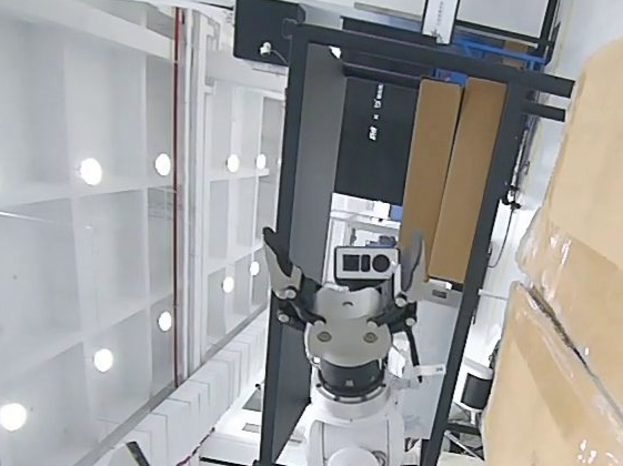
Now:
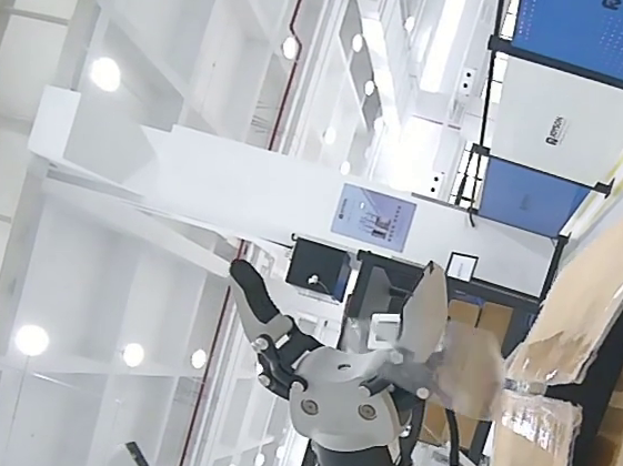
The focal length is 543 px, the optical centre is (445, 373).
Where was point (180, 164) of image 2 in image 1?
out of view
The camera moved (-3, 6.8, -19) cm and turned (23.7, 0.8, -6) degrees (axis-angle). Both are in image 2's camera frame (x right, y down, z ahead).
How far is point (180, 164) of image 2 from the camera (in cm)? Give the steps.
In image 1: out of view, so can't triangulate
Depth ≈ 438.1 cm
